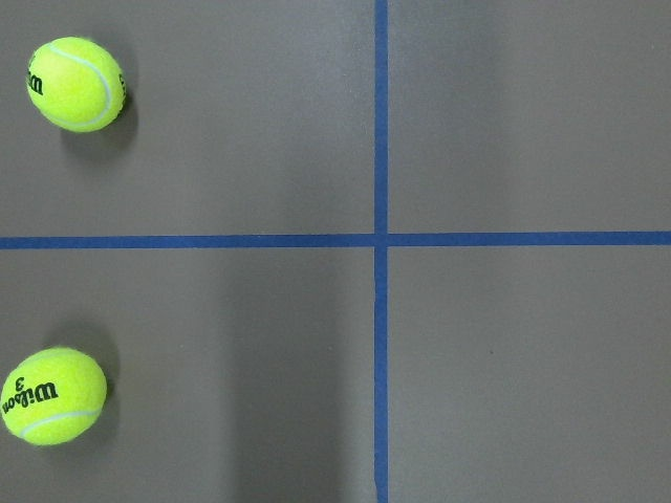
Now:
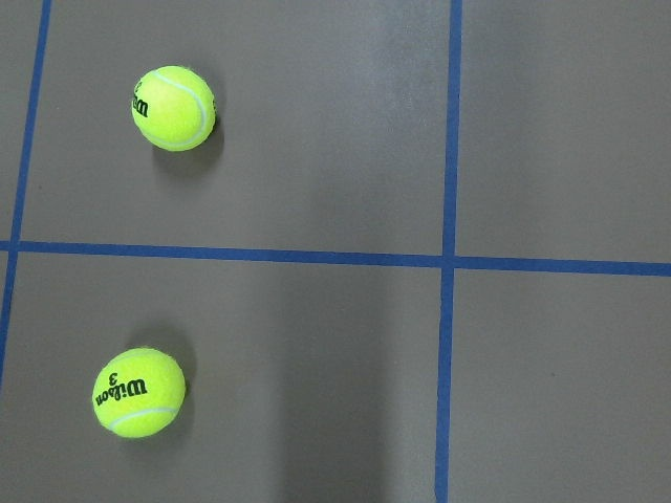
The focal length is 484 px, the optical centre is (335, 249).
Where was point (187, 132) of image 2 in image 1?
[90, 111]
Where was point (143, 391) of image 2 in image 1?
[53, 395]
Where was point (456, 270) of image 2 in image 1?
[390, 249]
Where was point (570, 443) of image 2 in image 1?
[510, 421]
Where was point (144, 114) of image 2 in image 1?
[39, 92]
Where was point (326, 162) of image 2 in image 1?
[249, 139]
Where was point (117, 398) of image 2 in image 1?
[25, 405]
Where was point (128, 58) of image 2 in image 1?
[28, 31]
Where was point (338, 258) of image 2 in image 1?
[265, 241]
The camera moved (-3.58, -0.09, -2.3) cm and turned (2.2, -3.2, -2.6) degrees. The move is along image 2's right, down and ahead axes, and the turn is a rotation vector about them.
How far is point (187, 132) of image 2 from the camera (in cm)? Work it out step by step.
In image 1: (90, 111)
Lens distortion: small
Corrected for the turn = (90, 111) rotated by (-2.2, 3.2, 2.6) degrees = (131, 124)
Disparity in x = 131 − 187 = -56 px
Pixels from centre = 131 − 335 = -204 px
Depth = (focal length × move right − pixels from centre × move ahead) / disparity = (484 × (-3.58) − (-204) × (-2.3)) / (-56) = (-1732.72 − 469.2) / (-56) = -2201.92 / (-56) = 39.3 cm
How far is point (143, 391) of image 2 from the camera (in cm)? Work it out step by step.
In image 1: (53, 395)
Lens distortion: small
Corrected for the turn = (53, 395) rotated by (-2.2, 3.2, 2.6) degrees = (79, 399)
Disparity in x = 79 − 143 = -64 px
Pixels from centre = 79 − 335 = -256 px
Depth = (focal length × move right − pixels from centre × move ahead) / disparity = (484 × (-3.58) − (-256) × (-2.3)) / (-64) = (-1732.72 − 588.8) / (-64) = -2321.52 / (-64) = 36.3 cm
